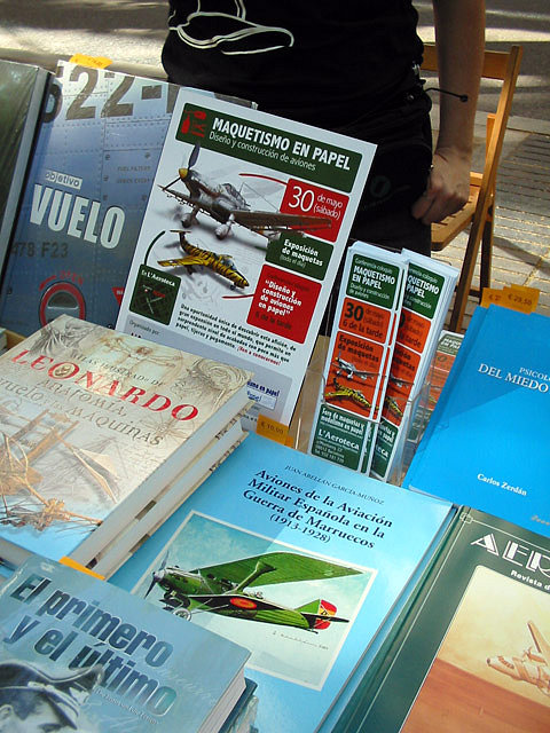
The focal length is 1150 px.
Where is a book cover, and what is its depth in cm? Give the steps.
Location: (289, 569)
Edge pixels: (112, 581), (429, 549)
Span in the image = √((429 - 112)² + (581 - 549)²) = 319 px
Real span ≈ 18.8 cm
Distance from the camera = focal length · real span / span in the image = 1150 · 18.8 / 319 = 67.8 cm
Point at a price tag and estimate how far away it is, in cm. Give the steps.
Location: (79, 567)
Edge pixels: (60, 559), (104, 578)
Span in the image = √((104 - 60)² + (578 - 559)²) = 48 px
Real span ≈ 2.7 cm
Distance from the camera = focal length · real span / span in the image = 1150 · 2.7 / 48 = 64.7 cm
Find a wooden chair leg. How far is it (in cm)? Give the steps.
Location: (465, 280)
Edge pixels: (454, 330), (477, 227)
Span in the image = √((477 - 454)² + (330 - 227)²) = 106 px
Real span ≈ 14.5 cm
Distance from the camera = focal length · real span / span in the image = 1150 · 14.5 / 106 = 157.3 cm
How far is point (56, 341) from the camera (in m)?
0.781
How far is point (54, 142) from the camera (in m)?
0.864
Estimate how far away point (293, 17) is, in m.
0.827
